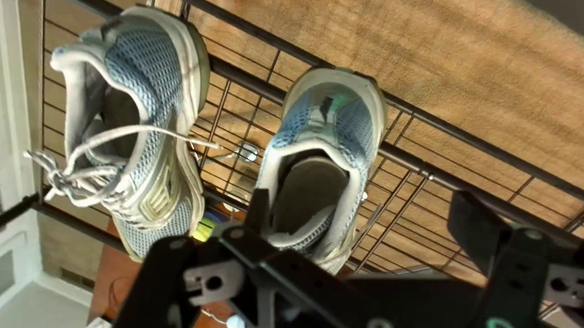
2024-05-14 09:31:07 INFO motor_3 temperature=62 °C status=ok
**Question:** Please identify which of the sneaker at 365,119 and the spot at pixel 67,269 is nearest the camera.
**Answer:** the sneaker at 365,119

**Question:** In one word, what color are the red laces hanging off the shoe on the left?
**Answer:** White

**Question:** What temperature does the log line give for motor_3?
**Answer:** The log line gives a temperature of 62 °C for motor_3.

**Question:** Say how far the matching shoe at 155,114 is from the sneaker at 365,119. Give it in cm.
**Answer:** approx. 15.0 centimetres

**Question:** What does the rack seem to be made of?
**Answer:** The rack seems to be made of metal wire.

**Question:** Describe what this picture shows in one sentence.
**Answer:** A pair of light blue and white sneakers sits on a dark wire rack, with black gripper parts along the bottom edge and a wooden floor below.

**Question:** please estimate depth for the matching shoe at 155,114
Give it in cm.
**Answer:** approx. 24.4 centimetres

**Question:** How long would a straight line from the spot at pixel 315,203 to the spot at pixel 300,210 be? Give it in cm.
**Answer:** approx. 1.1 centimetres

